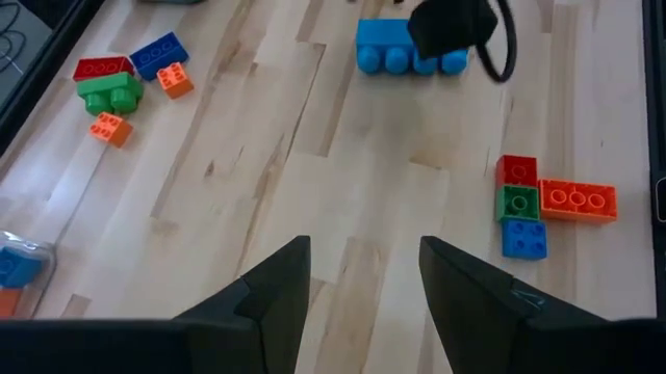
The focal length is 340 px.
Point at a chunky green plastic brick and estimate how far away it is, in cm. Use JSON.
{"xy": [516, 201], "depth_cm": 31.3}
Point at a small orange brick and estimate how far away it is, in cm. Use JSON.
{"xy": [109, 129], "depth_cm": 39.2}
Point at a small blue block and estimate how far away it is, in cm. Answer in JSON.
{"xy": [162, 52], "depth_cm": 43.2}
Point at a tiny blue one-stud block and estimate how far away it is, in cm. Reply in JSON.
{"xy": [523, 233], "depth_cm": 30.1}
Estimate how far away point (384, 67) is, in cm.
39.8
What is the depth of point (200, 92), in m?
0.421
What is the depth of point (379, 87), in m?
0.396
